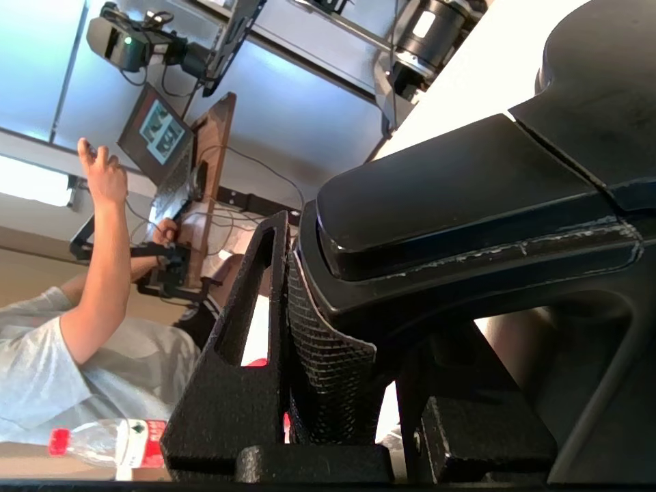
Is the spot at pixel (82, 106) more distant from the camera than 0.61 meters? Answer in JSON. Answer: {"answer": true}
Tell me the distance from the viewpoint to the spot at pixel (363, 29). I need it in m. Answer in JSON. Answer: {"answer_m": 1.10}
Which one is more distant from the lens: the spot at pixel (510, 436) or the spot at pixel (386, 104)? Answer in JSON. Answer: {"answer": "spot at pixel (386, 104)"}
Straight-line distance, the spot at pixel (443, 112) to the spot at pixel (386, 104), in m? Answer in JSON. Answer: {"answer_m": 1.11}
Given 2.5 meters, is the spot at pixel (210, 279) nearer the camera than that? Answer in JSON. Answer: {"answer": true}
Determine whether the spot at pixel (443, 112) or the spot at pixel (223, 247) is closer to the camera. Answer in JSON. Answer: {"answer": "spot at pixel (443, 112)"}
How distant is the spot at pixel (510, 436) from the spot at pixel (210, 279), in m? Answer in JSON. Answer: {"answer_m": 1.19}
